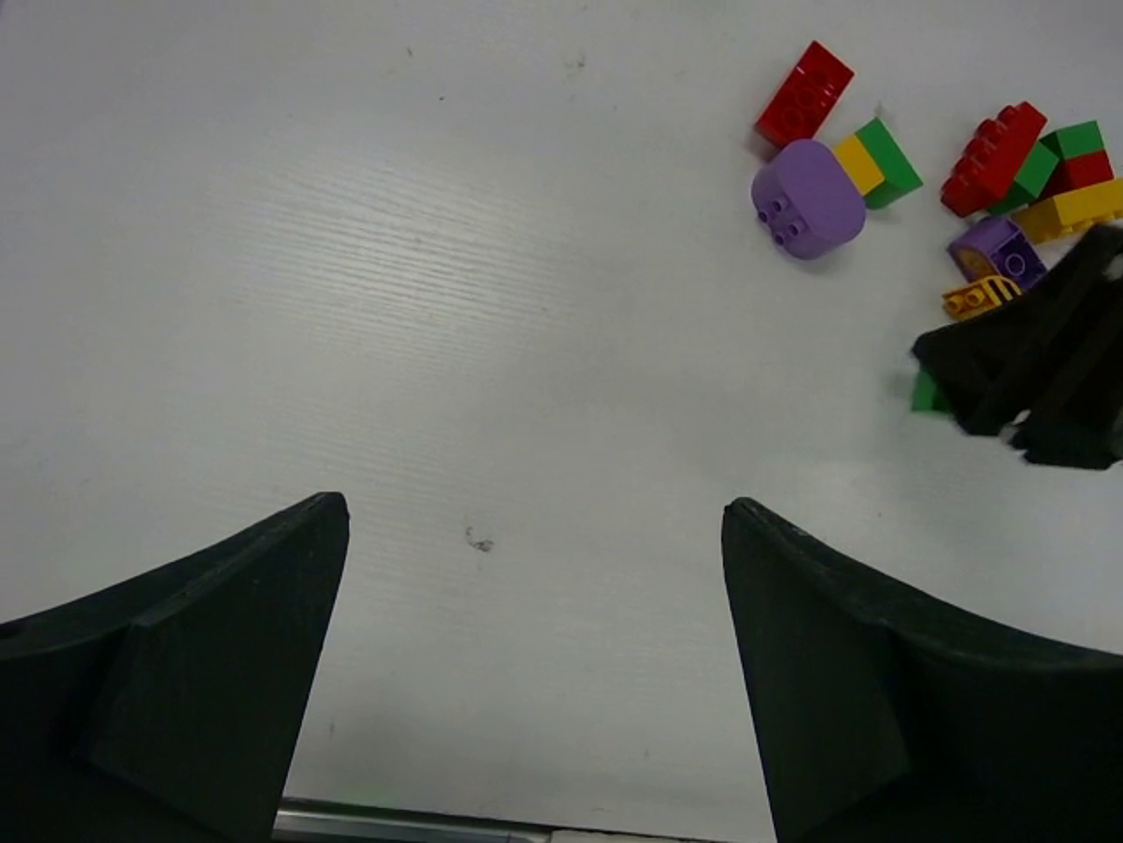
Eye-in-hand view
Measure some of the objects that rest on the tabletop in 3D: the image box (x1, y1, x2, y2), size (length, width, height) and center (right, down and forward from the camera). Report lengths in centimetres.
- purple toy block: [751, 139, 867, 260]; [5.9, 4.4, 3.2]; [13.5, -12.2, 39.0] cm

